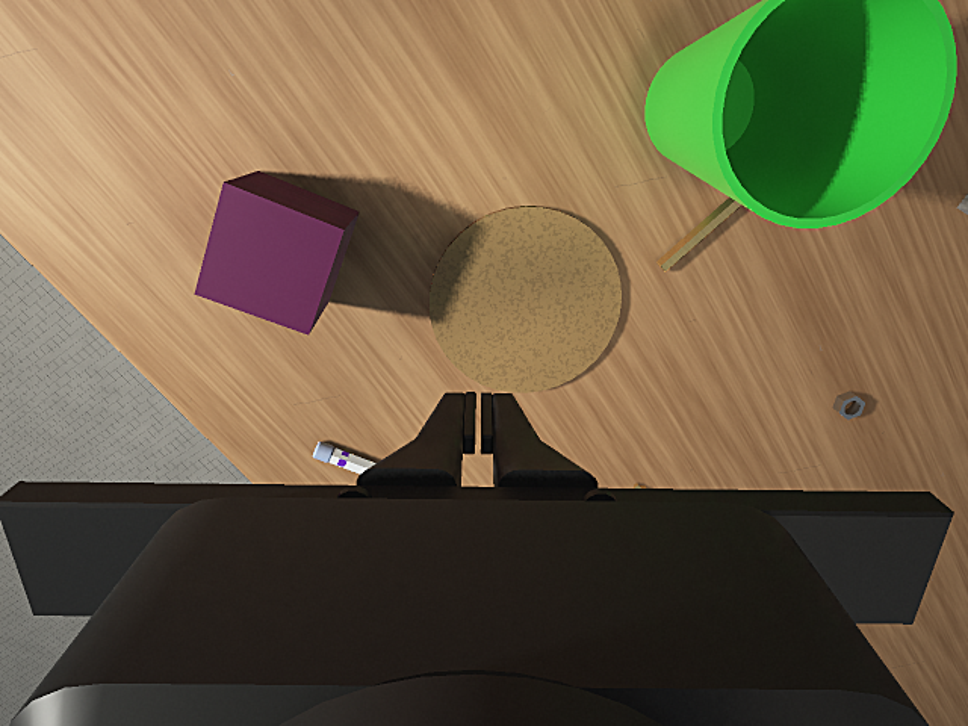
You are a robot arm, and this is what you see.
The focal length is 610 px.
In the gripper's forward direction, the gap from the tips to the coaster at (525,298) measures 6.6 in.
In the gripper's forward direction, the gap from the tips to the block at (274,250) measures 4.6 in.
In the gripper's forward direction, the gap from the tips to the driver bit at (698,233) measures 6.7 in.
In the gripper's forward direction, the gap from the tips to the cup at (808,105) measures 5.3 in.
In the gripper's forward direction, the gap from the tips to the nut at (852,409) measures 7.1 in.
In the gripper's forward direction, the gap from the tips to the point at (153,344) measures 6.3 in.
